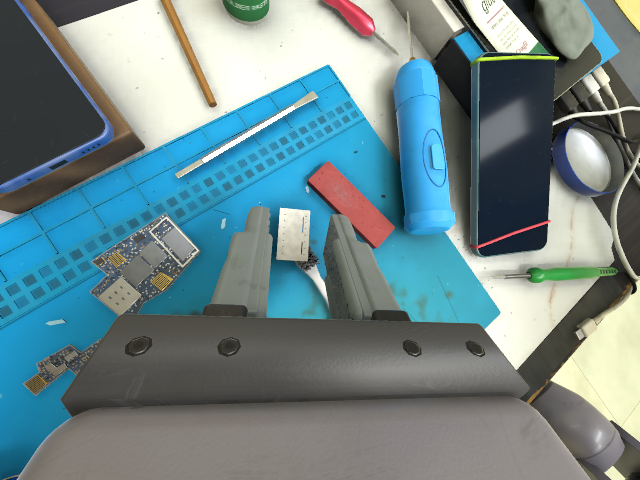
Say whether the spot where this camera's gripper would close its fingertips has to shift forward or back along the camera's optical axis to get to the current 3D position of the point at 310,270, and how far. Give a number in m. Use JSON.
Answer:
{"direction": "forward", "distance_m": 0.030}

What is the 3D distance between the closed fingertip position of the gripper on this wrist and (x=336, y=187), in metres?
0.06

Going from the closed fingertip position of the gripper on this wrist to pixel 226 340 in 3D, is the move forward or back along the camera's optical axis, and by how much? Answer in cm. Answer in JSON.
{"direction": "back", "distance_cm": 9.5}

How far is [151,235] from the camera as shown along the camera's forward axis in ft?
0.56

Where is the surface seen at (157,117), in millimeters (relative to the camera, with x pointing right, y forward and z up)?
(-116, 188, 88)

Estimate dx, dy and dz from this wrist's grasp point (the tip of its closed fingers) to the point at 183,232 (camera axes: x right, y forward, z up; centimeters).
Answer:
(-7.9, 2.4, 0.0)

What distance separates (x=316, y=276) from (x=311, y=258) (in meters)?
0.01

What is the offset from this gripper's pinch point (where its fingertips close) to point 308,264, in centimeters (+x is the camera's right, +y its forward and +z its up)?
(0.5, 2.2, -2.1)

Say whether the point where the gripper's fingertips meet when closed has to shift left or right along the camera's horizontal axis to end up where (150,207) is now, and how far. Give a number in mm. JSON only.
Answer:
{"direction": "left", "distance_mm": 100}

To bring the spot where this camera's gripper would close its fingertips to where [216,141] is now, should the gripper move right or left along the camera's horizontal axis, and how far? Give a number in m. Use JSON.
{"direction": "left", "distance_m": 0.062}

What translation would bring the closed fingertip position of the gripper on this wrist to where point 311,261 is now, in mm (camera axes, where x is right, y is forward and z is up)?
(7, 22, -19)

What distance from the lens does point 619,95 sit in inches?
11.41

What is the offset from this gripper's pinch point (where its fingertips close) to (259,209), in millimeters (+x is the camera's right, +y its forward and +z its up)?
(-19, -16, 11)

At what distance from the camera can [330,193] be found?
0.636 ft

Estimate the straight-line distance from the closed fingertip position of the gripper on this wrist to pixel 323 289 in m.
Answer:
0.05

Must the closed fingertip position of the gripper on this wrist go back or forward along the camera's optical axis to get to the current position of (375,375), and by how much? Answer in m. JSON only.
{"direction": "back", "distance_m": 0.096}

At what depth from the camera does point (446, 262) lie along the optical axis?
8.39 inches

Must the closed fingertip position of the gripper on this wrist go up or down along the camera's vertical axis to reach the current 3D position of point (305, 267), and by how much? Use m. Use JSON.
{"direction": "down", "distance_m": 0.024}
